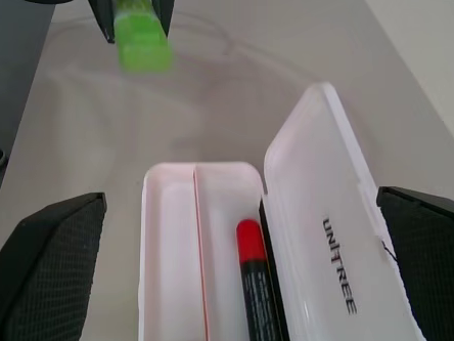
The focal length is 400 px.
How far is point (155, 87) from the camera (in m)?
0.370
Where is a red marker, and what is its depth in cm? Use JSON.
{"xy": [258, 312], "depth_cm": 23.2}
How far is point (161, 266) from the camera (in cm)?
26.0
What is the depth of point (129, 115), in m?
0.346
